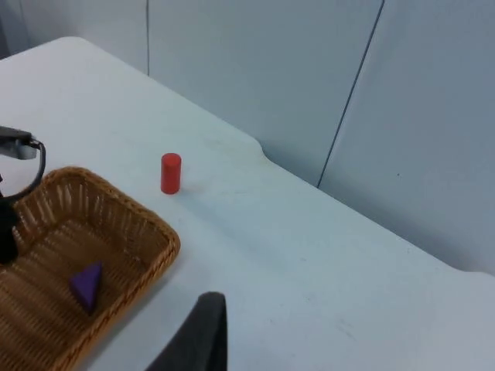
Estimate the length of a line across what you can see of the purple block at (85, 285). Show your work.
Actual size: about 3.2 cm
Endpoints: (69, 283), (98, 288)
Apparent size = sqrt((98 - 69)^2 + (288 - 283)^2) = 29 px
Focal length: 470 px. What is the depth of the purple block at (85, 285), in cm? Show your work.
Distance from the camera = focal length * actual size / apparent size = 470 * 3.2 / 29 = 51.9 cm
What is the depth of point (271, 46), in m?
0.730
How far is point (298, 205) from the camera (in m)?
0.745
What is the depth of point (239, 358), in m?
0.549
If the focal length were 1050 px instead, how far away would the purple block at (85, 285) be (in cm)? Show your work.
Distance from the camera = focal length * actual size / apparent size = 1050 * 3.2 / 29 = 115.9 cm
